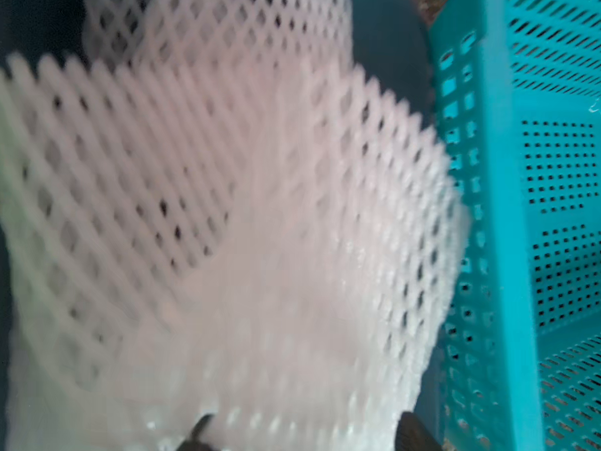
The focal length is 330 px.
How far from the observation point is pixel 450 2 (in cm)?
13.6

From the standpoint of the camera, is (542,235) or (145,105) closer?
(145,105)

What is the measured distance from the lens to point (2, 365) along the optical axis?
0.086m

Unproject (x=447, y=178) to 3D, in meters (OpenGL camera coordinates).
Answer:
(0.060, 0.018, -0.138)

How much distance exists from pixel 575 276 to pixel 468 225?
9.98 inches

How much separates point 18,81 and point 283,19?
8.6 cm

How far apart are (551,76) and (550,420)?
22.9 cm

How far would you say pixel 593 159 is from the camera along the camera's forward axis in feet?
1.067

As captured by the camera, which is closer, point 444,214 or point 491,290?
point 491,290

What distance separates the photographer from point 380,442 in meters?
0.118

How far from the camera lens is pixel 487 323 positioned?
0.131 m

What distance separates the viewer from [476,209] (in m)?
0.131

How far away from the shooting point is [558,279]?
29.2 centimetres

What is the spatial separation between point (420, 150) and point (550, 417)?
188mm

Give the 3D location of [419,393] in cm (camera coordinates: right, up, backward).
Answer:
(5.1, -6.8, -14.0)

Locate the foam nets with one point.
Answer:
(218,241)

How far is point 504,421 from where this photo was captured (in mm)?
112
